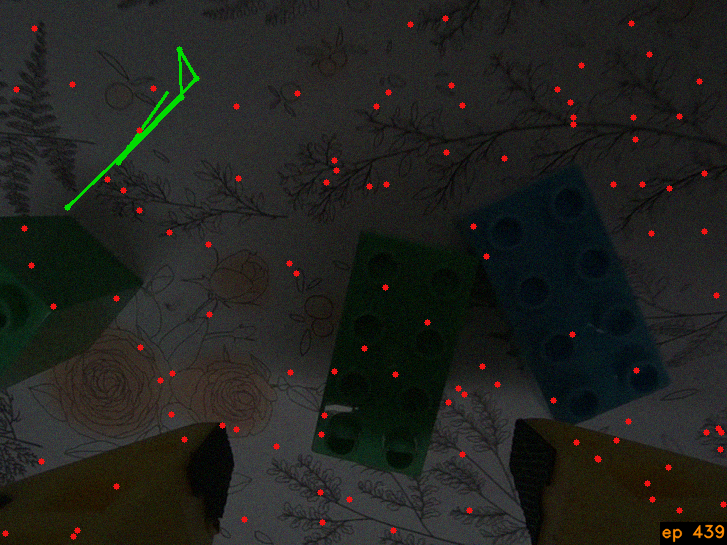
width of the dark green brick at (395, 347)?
30 millimetres
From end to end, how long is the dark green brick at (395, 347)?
63 millimetres
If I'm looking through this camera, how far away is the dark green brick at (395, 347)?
115 millimetres
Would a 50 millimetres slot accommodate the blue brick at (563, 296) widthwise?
yep
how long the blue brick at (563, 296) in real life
63 millimetres
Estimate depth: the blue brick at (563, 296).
113 millimetres
